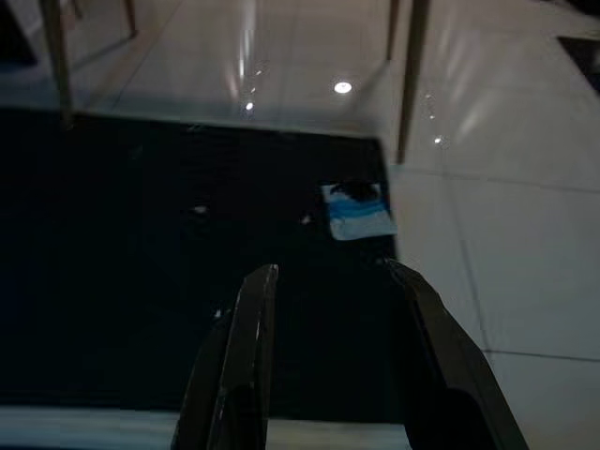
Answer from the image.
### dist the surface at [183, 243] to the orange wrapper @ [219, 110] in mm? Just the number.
No orange wrapper in view.

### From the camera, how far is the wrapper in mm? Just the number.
1024

